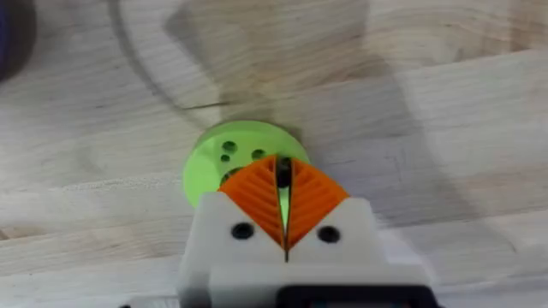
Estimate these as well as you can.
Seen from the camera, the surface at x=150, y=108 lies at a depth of 20.4 centimeters.
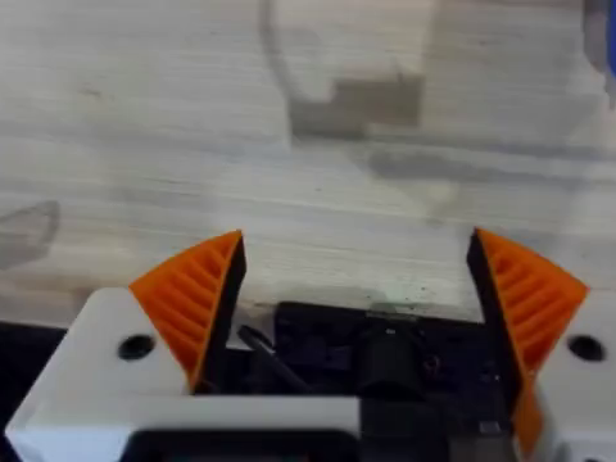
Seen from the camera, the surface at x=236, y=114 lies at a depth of 31.8 centimeters.
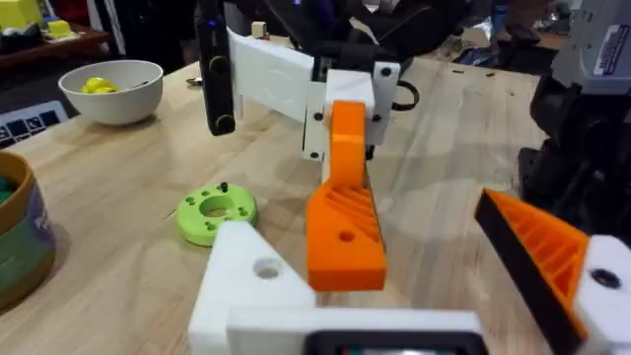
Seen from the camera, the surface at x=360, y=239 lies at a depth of 18.2 centimeters.
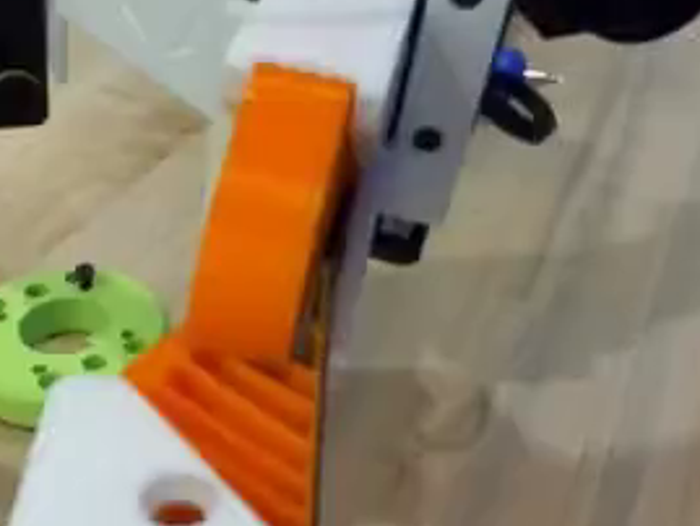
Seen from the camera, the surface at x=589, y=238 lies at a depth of 52.6 centimeters.
